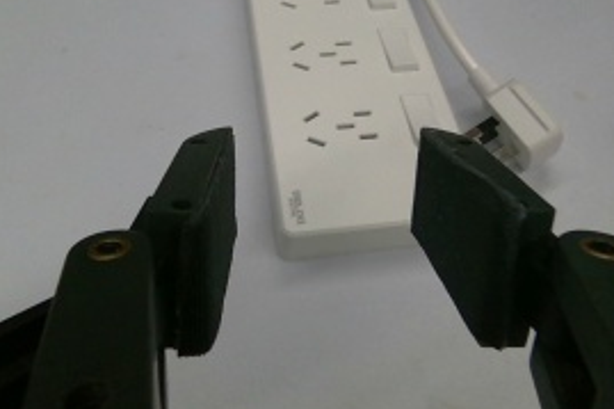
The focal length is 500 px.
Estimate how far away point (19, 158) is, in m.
0.234
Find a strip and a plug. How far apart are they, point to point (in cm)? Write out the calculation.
Strip: pixel (334, 62), depth: about 24.0 cm
Plug: pixel (523, 119), depth: about 21.4 cm
Difference across the image: about 8.6 cm
Depth difference = 24.0 - 21.4 = 2.6 cm
Distance = sqrt(difference across the image^2 + depth difference^2) = sqrt(8.6^2 + 2.6^2) = 9.0 cm
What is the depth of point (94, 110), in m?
0.251
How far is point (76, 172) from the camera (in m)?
0.231
